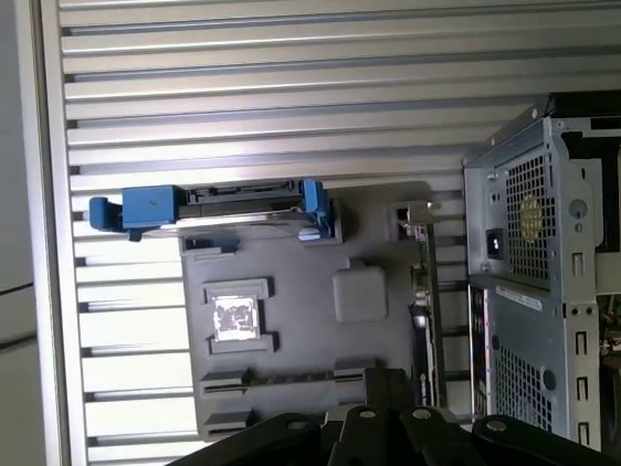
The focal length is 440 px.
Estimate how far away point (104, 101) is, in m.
0.375
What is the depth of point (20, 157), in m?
1.196
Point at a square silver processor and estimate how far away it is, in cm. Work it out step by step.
Pixel: (237, 319)
Endpoints: (213, 318), (258, 316)
Size in the image = √((258 − 213)² + (318 − 316)²) = 45 px
Physical size ≈ 3.7 cm
Distance = focal length × physical size / size in the image = 440 × 3.7 / 45 = 36.2 cm
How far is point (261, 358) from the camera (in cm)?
37.0
